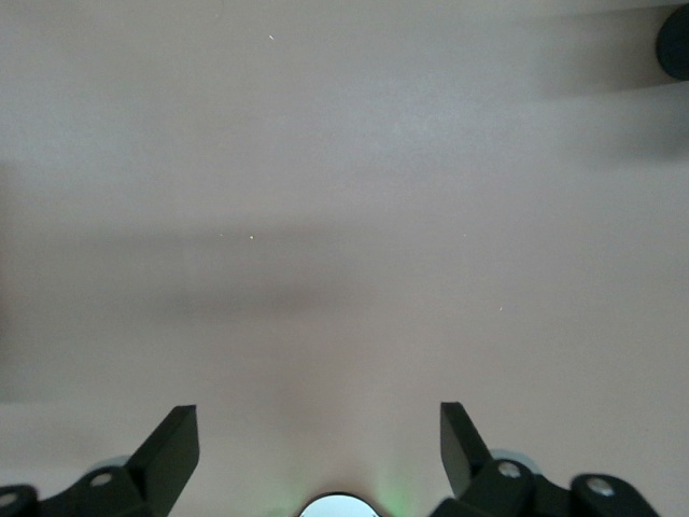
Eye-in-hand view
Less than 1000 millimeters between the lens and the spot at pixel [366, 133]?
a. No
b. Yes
b
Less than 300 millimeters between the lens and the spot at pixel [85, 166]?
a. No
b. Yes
a
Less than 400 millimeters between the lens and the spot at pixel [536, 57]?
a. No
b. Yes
a
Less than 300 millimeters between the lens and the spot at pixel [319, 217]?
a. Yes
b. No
b
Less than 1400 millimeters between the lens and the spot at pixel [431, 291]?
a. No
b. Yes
b
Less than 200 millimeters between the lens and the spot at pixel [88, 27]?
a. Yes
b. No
b
